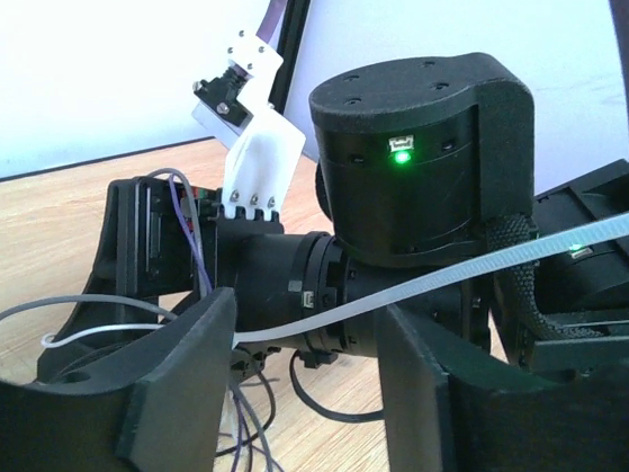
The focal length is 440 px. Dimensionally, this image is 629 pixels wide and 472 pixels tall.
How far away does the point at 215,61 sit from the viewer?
0.716 metres

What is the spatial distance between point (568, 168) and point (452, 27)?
251mm

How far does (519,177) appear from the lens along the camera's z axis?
146mm

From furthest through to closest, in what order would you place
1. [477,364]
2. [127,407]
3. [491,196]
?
[491,196], [477,364], [127,407]

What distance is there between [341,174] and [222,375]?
75 mm

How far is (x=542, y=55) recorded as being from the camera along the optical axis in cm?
57.3

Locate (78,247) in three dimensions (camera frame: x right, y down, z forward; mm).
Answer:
(-251, 12, 459)

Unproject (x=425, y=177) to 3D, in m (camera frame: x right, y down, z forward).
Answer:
(0.035, -0.018, 0.141)

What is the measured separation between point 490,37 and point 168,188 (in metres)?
0.570

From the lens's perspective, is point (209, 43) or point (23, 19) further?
point (209, 43)

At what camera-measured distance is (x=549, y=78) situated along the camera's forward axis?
1.889 feet

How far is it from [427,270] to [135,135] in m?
0.618

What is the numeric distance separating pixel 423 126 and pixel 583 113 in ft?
1.788

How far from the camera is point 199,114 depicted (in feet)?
0.713

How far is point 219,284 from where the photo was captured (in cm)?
19.5

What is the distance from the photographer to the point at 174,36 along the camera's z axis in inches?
25.02

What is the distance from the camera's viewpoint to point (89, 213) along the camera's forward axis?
507mm

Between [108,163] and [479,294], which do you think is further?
[108,163]

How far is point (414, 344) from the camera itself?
9.4cm

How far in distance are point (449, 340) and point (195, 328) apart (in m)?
0.058

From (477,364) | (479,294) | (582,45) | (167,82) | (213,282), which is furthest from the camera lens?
(167,82)

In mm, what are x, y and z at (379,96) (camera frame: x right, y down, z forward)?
(21, -44, 142)

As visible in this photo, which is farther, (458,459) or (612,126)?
(612,126)
